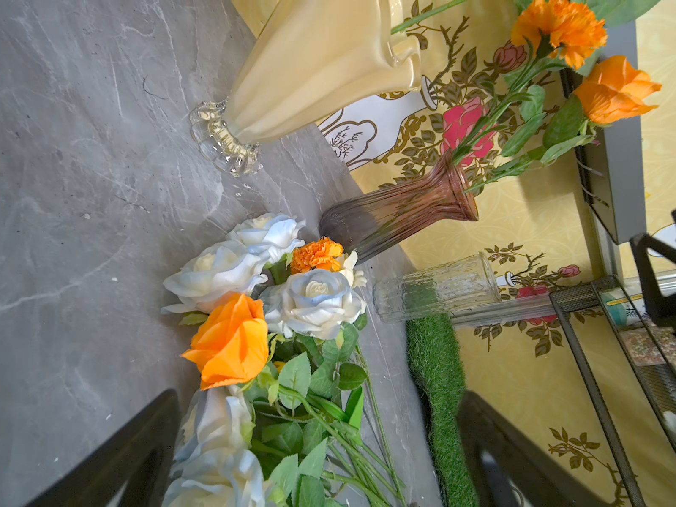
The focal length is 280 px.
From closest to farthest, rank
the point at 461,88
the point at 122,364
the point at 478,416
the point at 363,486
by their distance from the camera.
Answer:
the point at 478,416
the point at 122,364
the point at 363,486
the point at 461,88

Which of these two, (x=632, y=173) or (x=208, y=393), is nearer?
(x=208, y=393)

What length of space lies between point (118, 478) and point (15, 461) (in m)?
0.162

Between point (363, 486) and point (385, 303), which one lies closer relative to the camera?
point (363, 486)

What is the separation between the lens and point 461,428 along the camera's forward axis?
97 mm

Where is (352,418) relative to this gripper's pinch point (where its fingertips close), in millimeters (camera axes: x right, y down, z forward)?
(22, 118, 216)

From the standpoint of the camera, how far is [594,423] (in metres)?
0.677

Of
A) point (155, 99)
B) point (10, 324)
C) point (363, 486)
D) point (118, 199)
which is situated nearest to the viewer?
point (10, 324)

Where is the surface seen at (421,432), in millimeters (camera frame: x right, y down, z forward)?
(154, 314, 554)

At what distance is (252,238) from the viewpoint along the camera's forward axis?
276 millimetres

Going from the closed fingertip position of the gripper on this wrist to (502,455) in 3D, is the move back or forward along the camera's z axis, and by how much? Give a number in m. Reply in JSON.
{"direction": "back", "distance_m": 0.018}

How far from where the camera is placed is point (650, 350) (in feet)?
1.997

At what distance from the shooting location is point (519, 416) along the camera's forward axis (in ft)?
2.484

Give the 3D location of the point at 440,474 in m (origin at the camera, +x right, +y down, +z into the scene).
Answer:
(0.185, 0.382, 0.552)

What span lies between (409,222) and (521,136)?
0.560 feet

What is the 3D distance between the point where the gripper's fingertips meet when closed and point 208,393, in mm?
148

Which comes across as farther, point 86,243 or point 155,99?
point 155,99

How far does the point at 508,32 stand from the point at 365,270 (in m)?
0.431

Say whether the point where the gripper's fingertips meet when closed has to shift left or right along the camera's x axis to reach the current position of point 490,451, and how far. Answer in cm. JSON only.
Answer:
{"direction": "right", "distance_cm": 4.9}

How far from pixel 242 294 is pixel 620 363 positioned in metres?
0.887

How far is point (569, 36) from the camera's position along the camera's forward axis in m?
0.261

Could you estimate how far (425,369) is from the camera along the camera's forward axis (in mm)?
572

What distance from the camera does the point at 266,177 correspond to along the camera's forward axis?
395 millimetres

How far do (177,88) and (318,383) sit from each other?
0.344m

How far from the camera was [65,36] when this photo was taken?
0.730ft

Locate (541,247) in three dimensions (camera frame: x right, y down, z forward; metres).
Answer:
(0.503, -0.015, 0.754)

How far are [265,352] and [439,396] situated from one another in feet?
1.613
